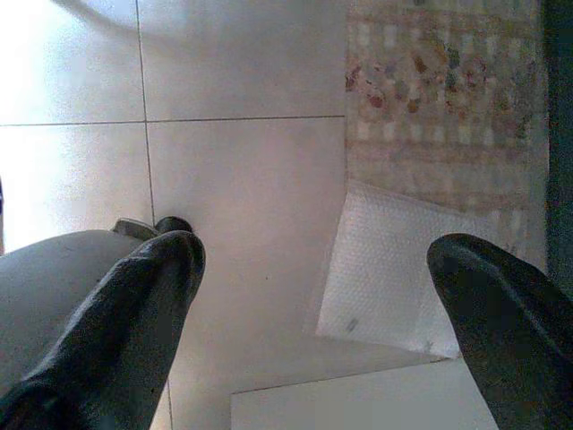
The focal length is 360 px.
Which one is less deep in the scene, the surface at <469, 236> or the surface at <433, 49>? Tell me briefly.
Answer:
The surface at <469, 236> is closer to the camera.
Camera distance of the surface at <414, 276>? Tell me briefly.
Answer:
709 mm, roughly.
If you measured from the camera, would the surface at <142, 252> or the surface at <272, 53> be closer? Tell me briefly.
Answer:
That's the surface at <142, 252>.
How far from the camera would you say the surface at <354, 133> is? Tell me briefly.
Answer:
Somewhere near 664 mm.
Tell me the distance between the camera and the surface at <92, 84>. Tell me briefly.
Answer:
The depth is 582 mm.
